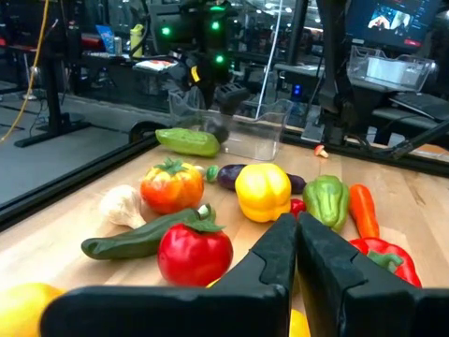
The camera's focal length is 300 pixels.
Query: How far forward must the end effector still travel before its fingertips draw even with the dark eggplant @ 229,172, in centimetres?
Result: About 36.2 centimetres, forward only.
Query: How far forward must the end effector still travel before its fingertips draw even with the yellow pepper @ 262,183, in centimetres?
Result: About 28.1 centimetres, forward only.
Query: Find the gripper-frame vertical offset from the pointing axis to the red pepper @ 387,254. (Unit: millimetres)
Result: For the arm to point straight at the red pepper @ 387,254, its up/down shift in the gripper's own frame is 108 millimetres down.
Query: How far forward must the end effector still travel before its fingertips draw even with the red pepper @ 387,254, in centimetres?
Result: About 13.5 centimetres, forward only.
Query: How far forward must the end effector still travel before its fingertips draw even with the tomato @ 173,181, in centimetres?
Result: About 26.4 centimetres, forward only.
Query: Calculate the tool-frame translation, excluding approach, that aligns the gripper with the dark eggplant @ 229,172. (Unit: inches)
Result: The alignment correction needed for the dark eggplant @ 229,172 in the end effector's frame is 2.9 inches to the left and 4.4 inches down.
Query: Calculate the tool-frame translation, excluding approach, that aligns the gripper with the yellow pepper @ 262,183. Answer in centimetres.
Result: Move the gripper 1.9 centimetres to the left and 9.9 centimetres down.
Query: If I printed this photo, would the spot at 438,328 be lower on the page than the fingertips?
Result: Yes.
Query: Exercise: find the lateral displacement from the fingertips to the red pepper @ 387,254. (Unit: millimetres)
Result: 97 millimetres to the right or so.
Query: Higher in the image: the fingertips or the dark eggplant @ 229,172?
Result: The dark eggplant @ 229,172 is higher in the image.
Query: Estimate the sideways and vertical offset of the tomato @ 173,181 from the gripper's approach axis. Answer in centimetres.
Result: In gripper coordinates, pointing the fingers straight at the tomato @ 173,181 calls for a shift of 13.3 centimetres to the left and 8.9 centimetres down.
